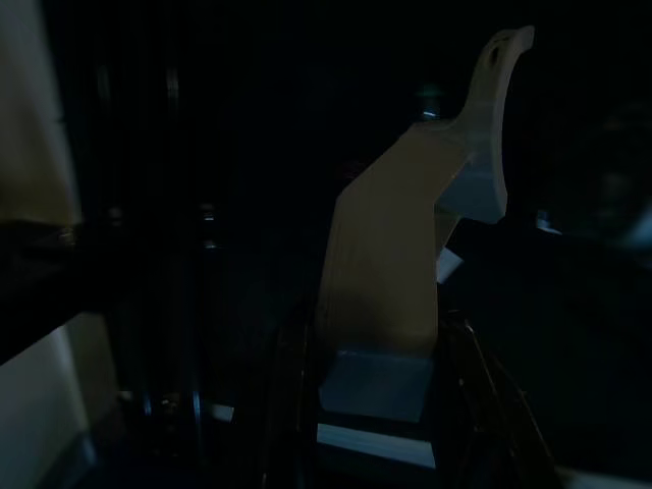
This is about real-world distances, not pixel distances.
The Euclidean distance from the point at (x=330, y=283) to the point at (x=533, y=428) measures 1.8 inches.
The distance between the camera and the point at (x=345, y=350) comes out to 3.1 inches.
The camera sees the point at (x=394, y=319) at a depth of 3.2 inches.
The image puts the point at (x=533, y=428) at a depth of 2.6 inches.
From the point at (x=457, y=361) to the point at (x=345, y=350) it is 0.8 inches.
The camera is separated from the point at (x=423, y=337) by 3.1 inches.
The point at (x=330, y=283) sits 3.5 inches from the camera.
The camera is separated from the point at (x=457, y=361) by 3.0 inches.
